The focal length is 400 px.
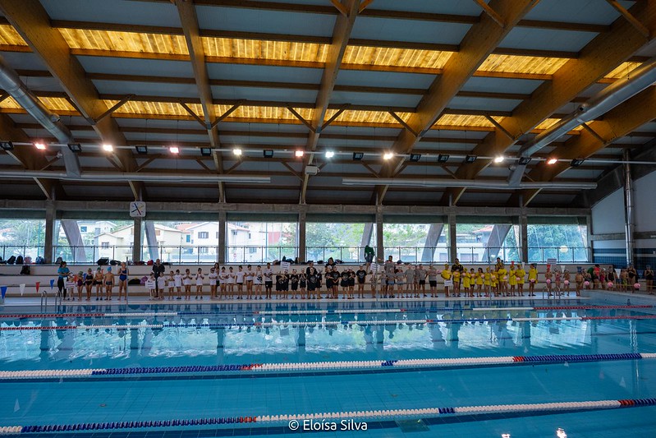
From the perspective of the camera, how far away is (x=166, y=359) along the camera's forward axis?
5957 mm

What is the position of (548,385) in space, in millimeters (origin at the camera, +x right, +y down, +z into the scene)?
(2700, 2038, 4914)

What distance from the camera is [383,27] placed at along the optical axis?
30.0 feet

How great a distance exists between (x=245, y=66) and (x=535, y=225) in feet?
54.3

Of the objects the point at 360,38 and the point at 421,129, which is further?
the point at 421,129

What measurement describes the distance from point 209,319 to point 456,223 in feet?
43.8

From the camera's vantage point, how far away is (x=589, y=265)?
59.2 feet

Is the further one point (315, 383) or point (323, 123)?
point (323, 123)

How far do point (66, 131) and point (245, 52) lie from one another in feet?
20.0

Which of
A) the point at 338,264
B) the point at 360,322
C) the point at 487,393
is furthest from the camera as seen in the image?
the point at 338,264

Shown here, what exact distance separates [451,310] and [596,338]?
375cm

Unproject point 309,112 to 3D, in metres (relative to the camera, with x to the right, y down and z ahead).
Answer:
(-0.59, -3.51, 13.23)

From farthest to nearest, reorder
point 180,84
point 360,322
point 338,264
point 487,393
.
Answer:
point 338,264 → point 180,84 → point 360,322 → point 487,393

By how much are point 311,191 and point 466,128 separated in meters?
7.07

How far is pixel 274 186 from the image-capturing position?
17.6 m

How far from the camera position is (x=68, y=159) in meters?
12.6

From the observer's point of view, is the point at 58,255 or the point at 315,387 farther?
the point at 58,255

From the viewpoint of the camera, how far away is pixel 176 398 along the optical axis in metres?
4.49

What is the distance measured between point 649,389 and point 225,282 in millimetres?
11143

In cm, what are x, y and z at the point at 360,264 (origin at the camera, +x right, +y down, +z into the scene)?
(138, 190, 1694)

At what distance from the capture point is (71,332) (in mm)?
7863

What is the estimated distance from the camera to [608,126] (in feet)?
44.9

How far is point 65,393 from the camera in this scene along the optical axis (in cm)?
462
